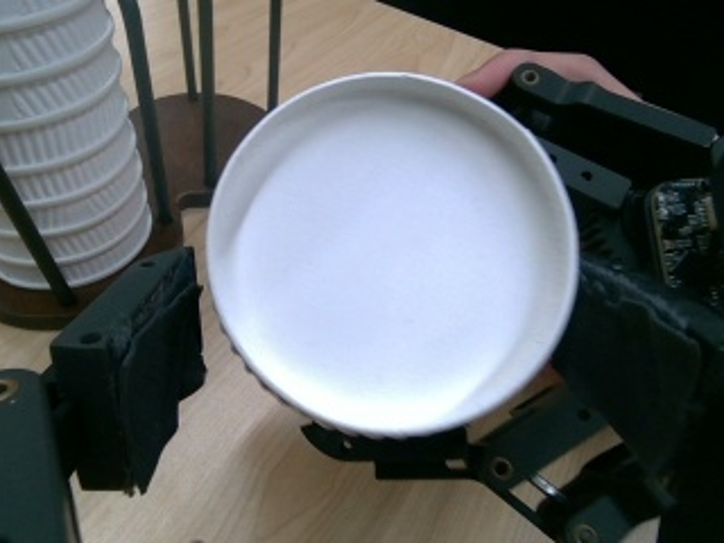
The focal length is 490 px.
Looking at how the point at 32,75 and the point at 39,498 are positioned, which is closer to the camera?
the point at 39,498

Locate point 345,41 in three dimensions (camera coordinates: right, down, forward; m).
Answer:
(-0.017, -0.215, 0.458)

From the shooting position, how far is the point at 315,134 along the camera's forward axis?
8.2 cm

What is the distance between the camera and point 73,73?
0.522 ft

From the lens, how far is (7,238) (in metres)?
0.186

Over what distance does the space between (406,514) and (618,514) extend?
0.095 m

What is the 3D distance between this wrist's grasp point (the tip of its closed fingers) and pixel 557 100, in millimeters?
78

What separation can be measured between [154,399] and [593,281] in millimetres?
76

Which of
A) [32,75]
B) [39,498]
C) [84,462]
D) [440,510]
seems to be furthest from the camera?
[440,510]

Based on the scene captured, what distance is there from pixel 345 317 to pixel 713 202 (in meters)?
0.087

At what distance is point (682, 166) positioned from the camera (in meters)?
0.133

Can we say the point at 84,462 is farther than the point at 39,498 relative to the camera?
Yes

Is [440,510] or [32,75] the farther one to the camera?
[440,510]

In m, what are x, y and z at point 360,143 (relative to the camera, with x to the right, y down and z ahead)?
(0.000, -0.022, 0.083)

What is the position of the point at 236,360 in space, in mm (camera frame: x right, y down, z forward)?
(-57, 40, 218)

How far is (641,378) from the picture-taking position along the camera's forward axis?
0.238 ft

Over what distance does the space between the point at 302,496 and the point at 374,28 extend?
1.472 feet

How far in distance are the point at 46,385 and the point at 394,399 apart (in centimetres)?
5.3

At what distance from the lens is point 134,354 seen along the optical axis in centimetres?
7.5

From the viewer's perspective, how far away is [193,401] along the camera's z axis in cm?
20.2

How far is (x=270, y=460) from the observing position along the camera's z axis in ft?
0.629

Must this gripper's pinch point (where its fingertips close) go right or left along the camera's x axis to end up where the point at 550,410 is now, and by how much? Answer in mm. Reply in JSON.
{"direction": "right", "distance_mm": 42}

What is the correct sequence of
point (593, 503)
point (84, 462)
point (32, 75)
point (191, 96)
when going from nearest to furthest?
point (84, 462) < point (593, 503) < point (32, 75) < point (191, 96)

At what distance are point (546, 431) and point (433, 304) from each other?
0.056 meters

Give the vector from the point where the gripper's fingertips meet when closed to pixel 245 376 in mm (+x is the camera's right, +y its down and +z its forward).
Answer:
(-53, 39, 100)

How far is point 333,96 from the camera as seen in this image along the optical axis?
3.15 inches

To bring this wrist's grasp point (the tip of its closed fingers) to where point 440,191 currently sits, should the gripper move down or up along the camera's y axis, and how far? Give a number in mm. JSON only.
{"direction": "up", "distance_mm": 21}
